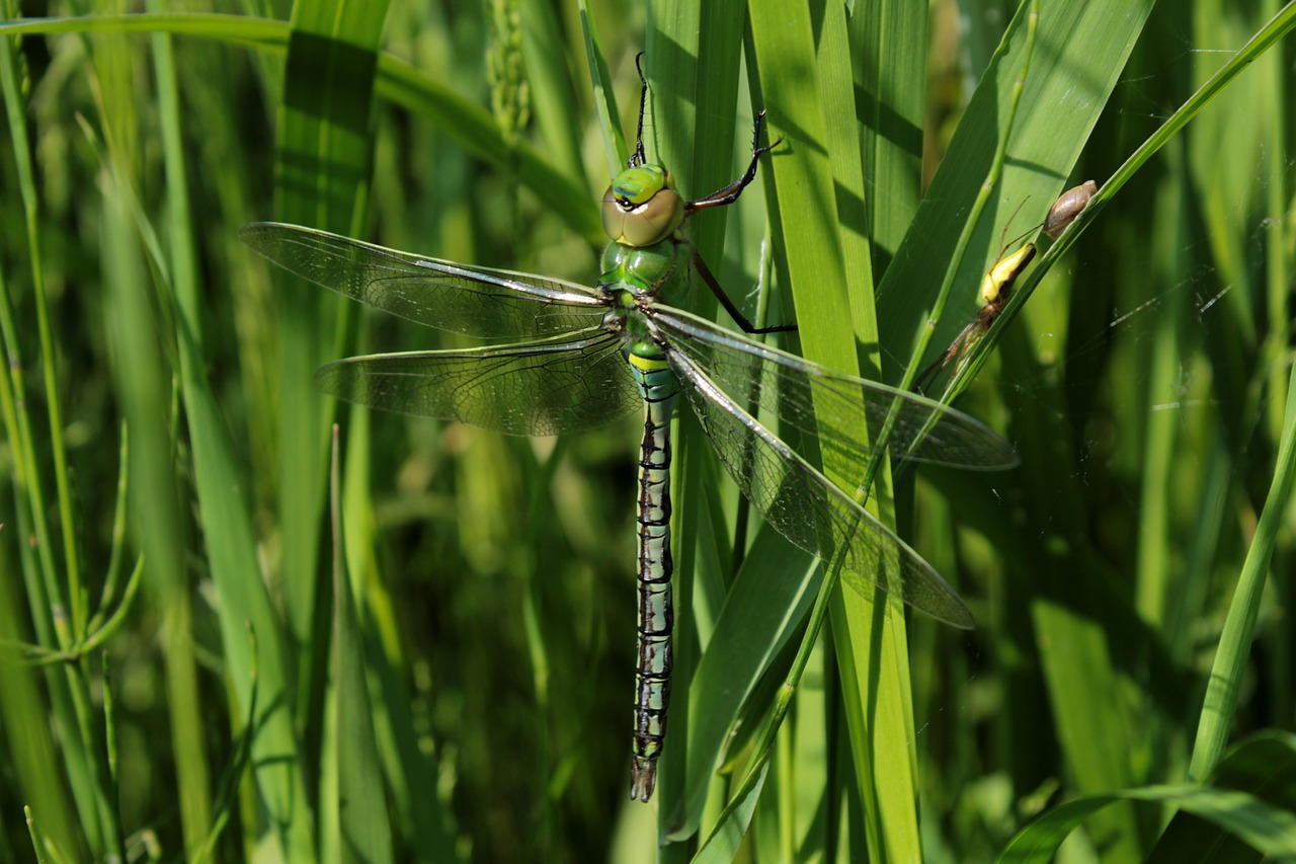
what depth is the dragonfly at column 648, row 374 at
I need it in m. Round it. 0.14 m
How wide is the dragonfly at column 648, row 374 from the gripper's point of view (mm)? 95 mm
